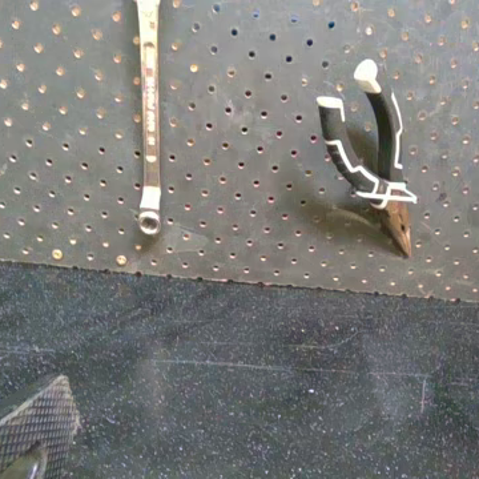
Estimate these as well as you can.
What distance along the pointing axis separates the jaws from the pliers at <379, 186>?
Approximately 22.5 cm.
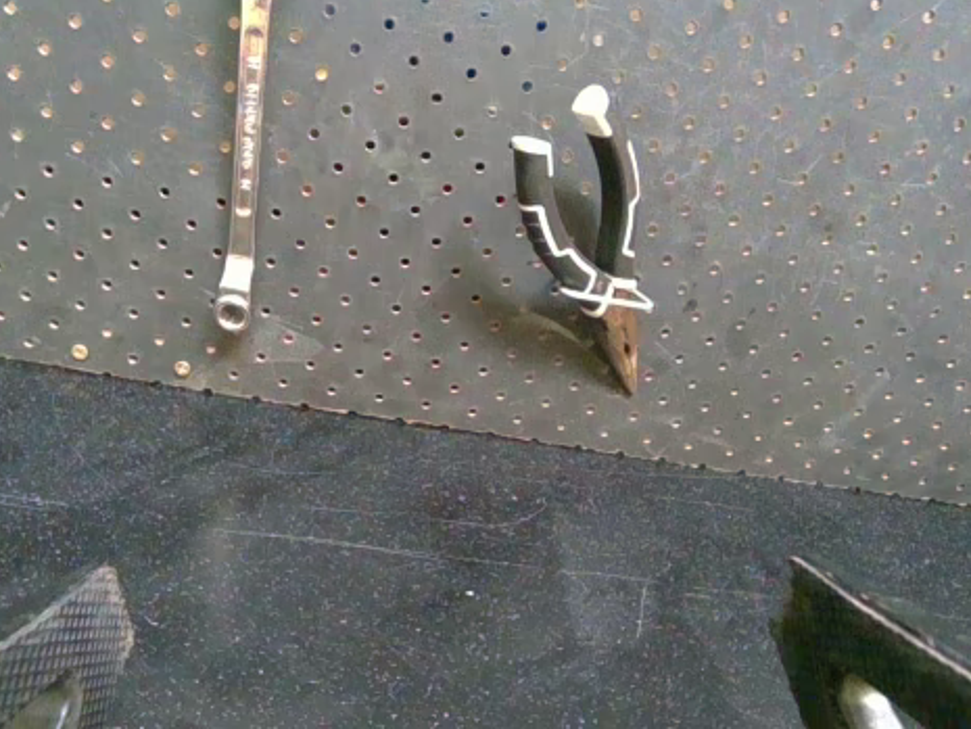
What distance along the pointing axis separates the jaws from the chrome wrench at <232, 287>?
Approximately 22.2 cm.
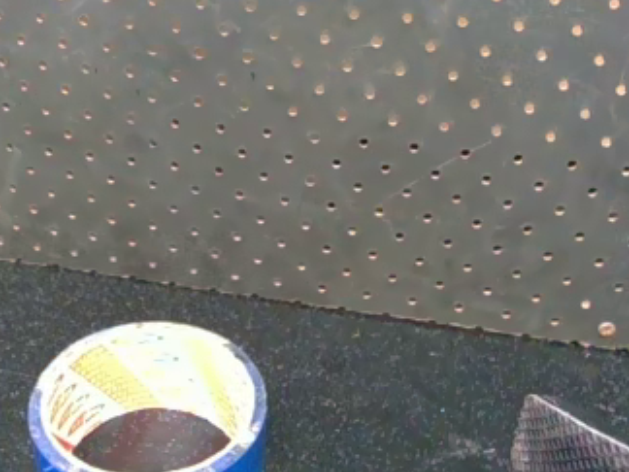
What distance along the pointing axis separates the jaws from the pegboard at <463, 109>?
Approximately 23.0 cm.
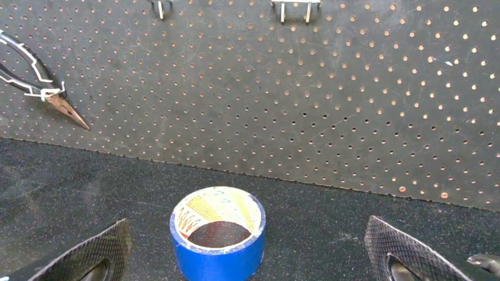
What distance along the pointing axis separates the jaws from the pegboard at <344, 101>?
Approximately 23.0 cm.
